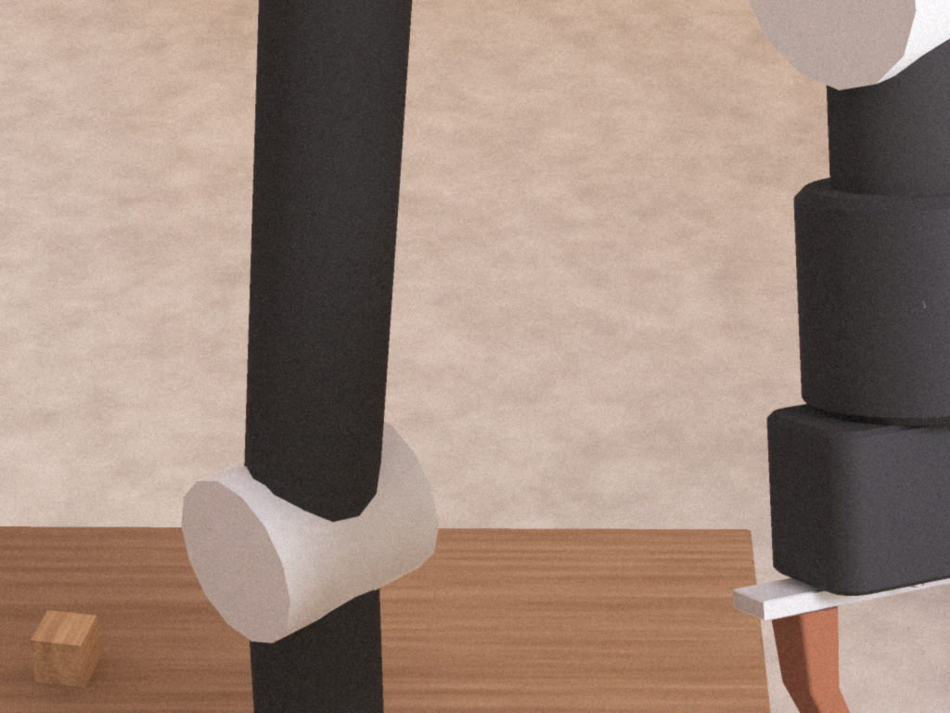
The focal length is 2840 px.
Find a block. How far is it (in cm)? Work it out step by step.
Position in the image: (66, 648)
Edges: (61, 684), (69, 612)
Apparent span = √((69 - 61)² + (684 - 612)²) = 72 px
Real span ≈ 3.2 cm
Depth = focal length × real span / apparent span = 2840 × 3.2 / 72 = 126.2 cm
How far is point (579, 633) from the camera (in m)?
1.292
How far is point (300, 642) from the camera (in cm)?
108.4
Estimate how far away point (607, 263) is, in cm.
324.1
